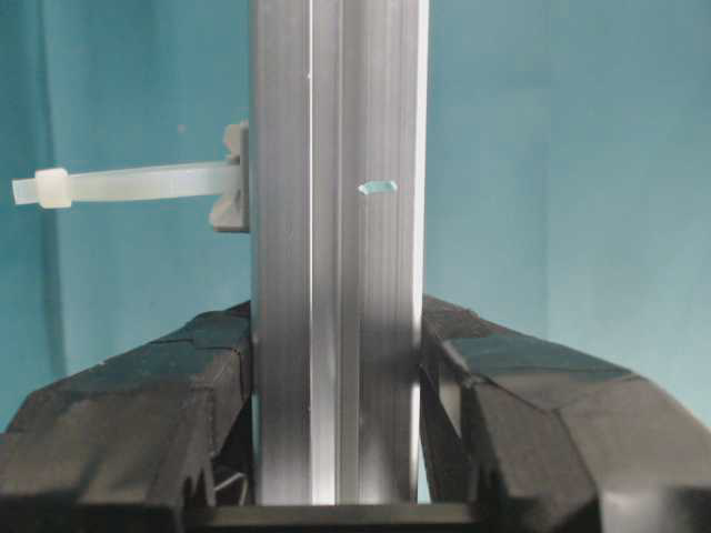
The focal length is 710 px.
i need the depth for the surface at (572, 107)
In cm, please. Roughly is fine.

around 47 cm

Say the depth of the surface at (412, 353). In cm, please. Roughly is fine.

around 12 cm

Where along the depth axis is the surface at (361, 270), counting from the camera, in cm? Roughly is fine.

around 12 cm

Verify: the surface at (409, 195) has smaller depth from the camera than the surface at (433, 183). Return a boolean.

true

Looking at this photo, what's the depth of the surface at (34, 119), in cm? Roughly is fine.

around 46 cm

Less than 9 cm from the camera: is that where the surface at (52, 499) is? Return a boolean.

true

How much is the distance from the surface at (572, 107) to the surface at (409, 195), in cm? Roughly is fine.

around 39 cm

